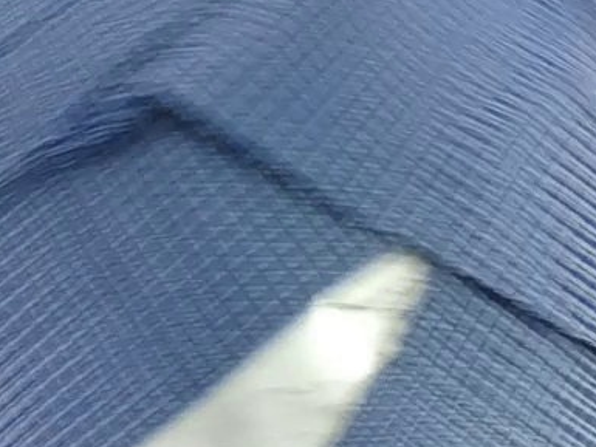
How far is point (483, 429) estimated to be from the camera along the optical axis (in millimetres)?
190

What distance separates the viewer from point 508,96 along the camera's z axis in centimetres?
21.1

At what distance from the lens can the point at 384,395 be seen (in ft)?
0.634

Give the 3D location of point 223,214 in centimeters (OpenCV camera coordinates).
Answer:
(-2.8, -0.3, 19.7)

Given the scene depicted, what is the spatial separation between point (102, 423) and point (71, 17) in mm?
180

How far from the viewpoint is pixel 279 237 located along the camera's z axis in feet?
0.640

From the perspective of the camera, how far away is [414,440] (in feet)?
0.622

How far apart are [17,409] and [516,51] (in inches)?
10.56

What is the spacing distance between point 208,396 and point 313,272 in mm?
63

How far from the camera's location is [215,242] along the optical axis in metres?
0.195

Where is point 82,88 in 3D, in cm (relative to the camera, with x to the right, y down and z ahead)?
(-9.6, -5.8, 21.3)

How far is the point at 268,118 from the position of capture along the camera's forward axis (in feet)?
0.669

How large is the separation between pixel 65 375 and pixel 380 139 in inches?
6.14

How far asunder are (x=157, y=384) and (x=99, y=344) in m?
0.027

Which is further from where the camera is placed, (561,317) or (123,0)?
(123,0)

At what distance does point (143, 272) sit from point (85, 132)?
0.214 ft

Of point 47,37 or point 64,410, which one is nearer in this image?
point 64,410

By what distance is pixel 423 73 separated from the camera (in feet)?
0.684

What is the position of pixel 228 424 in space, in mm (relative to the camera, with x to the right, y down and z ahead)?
(-28, 77, 191)

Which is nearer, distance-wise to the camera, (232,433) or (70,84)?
(232,433)

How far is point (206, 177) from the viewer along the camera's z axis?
0.200m
